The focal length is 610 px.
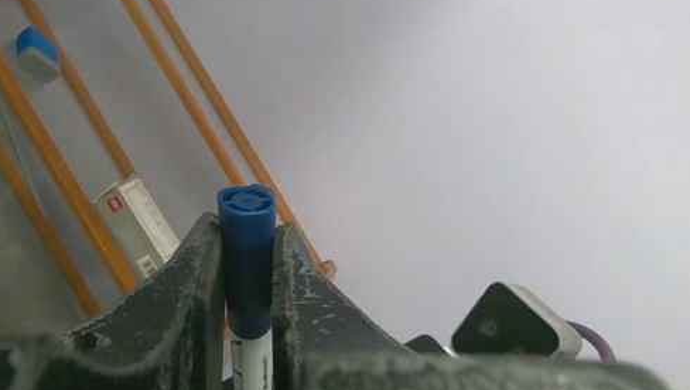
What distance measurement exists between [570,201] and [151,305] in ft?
2.107

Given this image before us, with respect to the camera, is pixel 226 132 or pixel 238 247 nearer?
pixel 238 247

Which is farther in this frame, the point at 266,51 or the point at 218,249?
the point at 266,51

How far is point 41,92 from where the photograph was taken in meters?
0.639

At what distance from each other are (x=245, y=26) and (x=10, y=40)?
0.914 feet

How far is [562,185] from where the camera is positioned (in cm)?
67.7

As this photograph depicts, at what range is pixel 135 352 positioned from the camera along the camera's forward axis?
7.1 cm

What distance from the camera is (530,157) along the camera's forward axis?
0.684 metres

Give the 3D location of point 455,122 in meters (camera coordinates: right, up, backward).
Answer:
(0.123, 0.083, -0.701)

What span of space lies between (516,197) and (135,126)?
1.562 ft

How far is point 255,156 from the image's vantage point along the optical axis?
66.4 cm

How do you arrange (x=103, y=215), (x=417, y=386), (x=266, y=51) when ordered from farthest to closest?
(x=266, y=51)
(x=103, y=215)
(x=417, y=386)

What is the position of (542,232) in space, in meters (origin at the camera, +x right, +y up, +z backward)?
(0.207, -0.039, -0.678)

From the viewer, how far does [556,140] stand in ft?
2.229

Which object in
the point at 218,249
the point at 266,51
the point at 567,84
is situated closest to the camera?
the point at 218,249

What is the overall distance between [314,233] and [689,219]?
0.389 m

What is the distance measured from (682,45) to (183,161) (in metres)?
0.572

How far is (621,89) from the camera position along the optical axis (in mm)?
670

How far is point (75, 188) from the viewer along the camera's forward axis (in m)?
0.562

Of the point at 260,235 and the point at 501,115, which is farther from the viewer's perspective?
the point at 501,115

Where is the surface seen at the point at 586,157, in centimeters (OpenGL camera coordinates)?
(25.2, 4.1, -67.3)

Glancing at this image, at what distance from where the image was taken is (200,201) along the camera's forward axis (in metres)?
0.749

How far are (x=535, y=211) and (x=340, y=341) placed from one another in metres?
0.634
